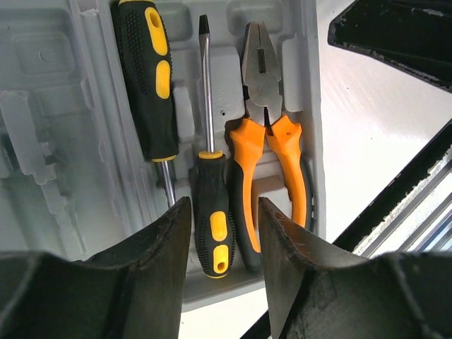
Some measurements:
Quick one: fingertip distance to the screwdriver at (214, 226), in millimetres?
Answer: 24mm.
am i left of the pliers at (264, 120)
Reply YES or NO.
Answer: YES
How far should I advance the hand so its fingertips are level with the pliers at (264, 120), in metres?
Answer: 0.05m from the fingertips.
